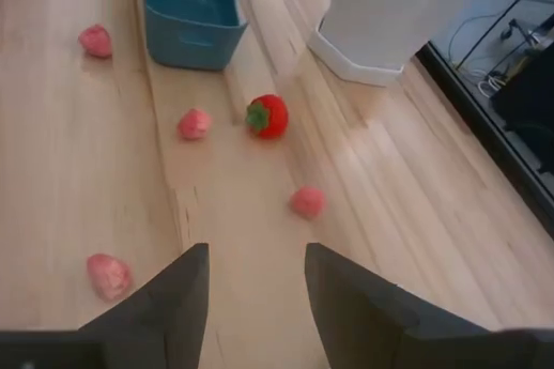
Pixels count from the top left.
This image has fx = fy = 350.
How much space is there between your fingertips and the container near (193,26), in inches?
about 10.5 in
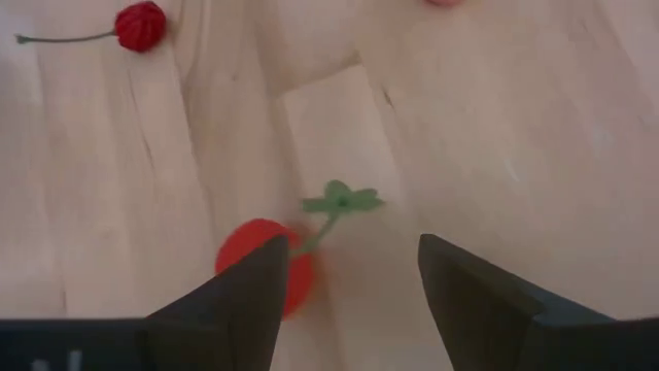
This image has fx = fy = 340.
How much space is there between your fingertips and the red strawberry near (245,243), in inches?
about 1.8 in
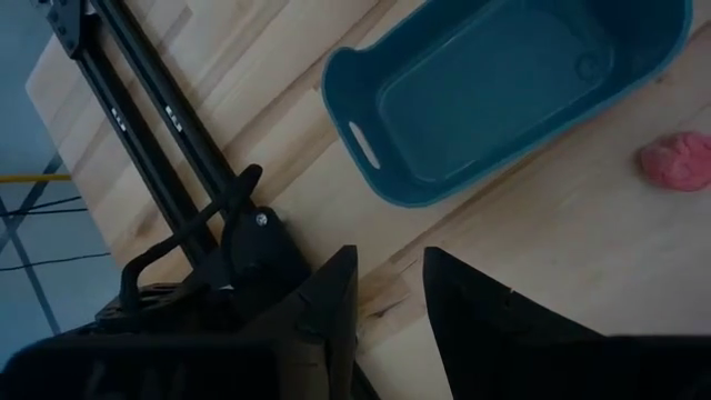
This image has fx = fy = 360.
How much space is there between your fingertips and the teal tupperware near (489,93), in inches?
about 6.3 in
